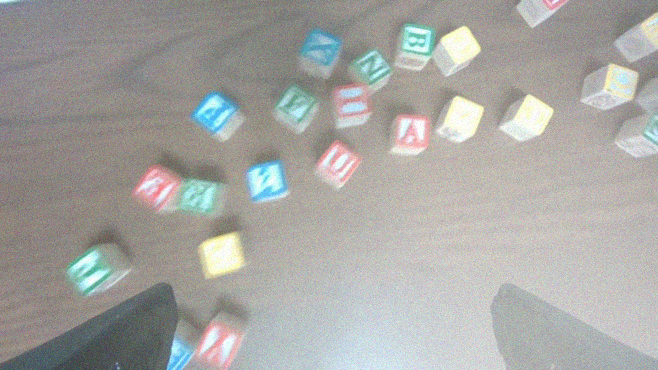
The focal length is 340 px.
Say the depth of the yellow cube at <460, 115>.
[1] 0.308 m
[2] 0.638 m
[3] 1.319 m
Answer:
[1] 0.308 m
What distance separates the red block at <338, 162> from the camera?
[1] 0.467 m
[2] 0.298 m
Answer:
[2] 0.298 m
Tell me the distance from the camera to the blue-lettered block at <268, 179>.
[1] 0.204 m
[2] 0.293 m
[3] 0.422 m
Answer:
[2] 0.293 m
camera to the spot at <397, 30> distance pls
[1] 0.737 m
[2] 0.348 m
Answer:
[2] 0.348 m
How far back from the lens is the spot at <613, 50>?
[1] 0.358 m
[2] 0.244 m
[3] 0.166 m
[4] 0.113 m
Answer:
[1] 0.358 m
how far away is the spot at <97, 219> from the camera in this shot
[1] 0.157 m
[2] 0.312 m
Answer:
[2] 0.312 m
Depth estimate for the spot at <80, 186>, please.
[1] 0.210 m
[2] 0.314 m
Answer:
[2] 0.314 m
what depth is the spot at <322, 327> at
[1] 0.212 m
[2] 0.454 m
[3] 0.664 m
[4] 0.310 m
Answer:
[4] 0.310 m
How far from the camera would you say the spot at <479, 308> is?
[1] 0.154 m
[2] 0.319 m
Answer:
[2] 0.319 m
